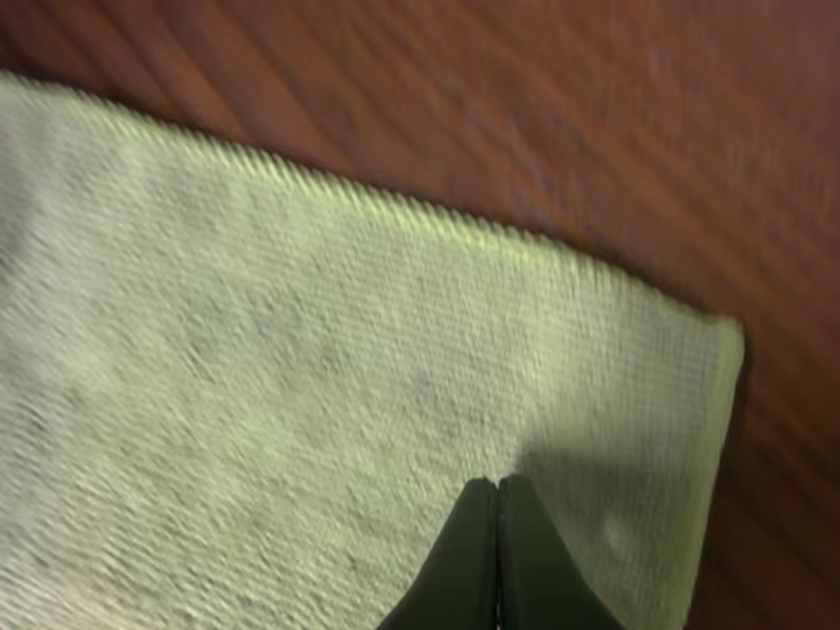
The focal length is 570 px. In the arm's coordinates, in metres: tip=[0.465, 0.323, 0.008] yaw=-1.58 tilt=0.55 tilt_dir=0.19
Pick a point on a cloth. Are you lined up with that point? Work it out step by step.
Cloth: at (256, 349)
Spot straight below the gripper: (498, 501)
Error right in the image ≈ -0.050 m
Error up in the image ≈ 0.029 m
Image right, in the arm's axes = (cos(yaw), sin(yaw)) = (cos(-1.58), sin(-1.58)) = (-0.009, -1.000)
Image up, in the arm's axes = (-sin(yaw), cos(yaw)) = (1.000, -0.009)
Move = error right × image right + error up × image up = -0.050 × (-0.009, -1.000) + 0.029 × (1.000, -0.009) = (0.029, 0.050) m
New position = tip + move = (0.465, 0.323) + (0.029, 0.050) = (0.494, 0.373) m
Length of the move = √(0.029² + 0.050²) = 0.058 m
Lined up (within 0.02 m)? 0.058 ≥ 0.02, so no
